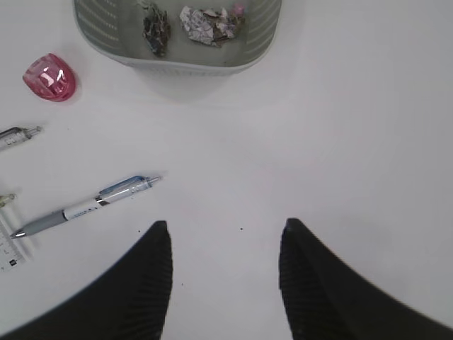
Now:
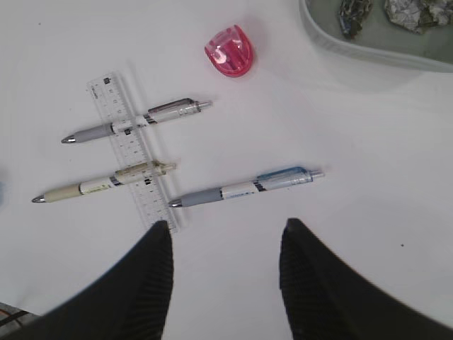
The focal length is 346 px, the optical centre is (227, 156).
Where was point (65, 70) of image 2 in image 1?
out of view
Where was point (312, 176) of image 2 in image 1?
[149, 182]
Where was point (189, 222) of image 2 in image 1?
[38, 249]
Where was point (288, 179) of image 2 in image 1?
[127, 189]
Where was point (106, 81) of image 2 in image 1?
out of view
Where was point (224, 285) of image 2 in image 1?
hidden
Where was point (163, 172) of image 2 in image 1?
[2, 204]
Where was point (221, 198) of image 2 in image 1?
[65, 220]
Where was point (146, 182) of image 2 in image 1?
out of view
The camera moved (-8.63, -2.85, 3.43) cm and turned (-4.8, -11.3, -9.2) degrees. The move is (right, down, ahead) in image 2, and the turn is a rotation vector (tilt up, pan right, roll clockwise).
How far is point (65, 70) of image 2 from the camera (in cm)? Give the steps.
Match in image 1: out of view, so can't triangulate
Estimated depth ≈ 34.1 cm
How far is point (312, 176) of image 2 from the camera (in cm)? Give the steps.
Match in image 1: (149, 182)
Lens distortion: small
Without the rotation = (149, 182) rotated by (4.8, 11.3, 9.2) degrees = (218, 146)
Disparity in x = 218 - 312 = -94 px
Pixels from centre = 218 - 227 = -9 px
Depth = (focal length · move right - pixels from centre · move ahead) / disparity = (346 · (-8.63) - (-9) · 3.43) / (-94) = (-2985.98 - (-30.87)) / (-94) = -2955.11 / (-94) = 31.4 cm
